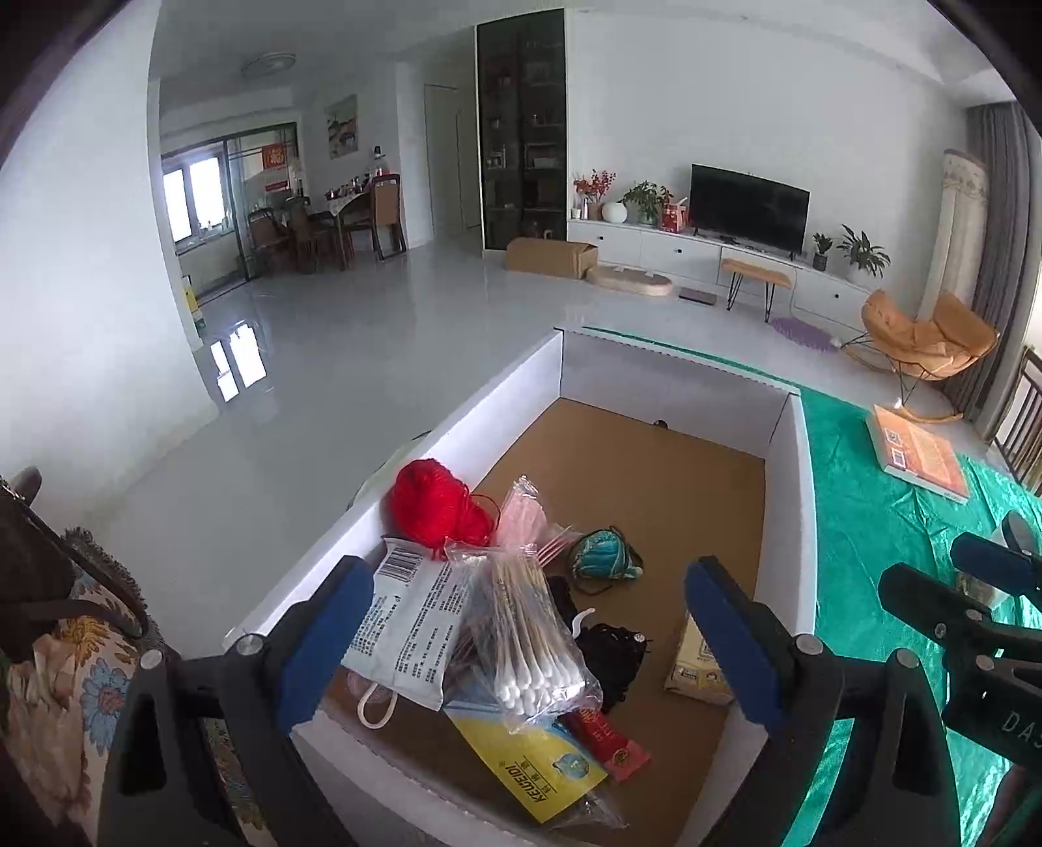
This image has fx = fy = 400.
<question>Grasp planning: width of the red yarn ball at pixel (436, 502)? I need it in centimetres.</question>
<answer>around 7.7 cm</answer>
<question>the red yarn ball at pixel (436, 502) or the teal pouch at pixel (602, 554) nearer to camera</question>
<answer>the red yarn ball</answer>
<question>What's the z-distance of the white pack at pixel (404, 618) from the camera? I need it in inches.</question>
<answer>around 9.3 in</answer>
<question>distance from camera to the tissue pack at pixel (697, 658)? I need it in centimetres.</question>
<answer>around 25.0 cm</answer>
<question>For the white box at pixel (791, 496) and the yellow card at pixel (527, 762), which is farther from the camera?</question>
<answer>the white box</answer>
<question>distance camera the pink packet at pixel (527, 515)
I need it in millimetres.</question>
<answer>around 338 mm</answer>
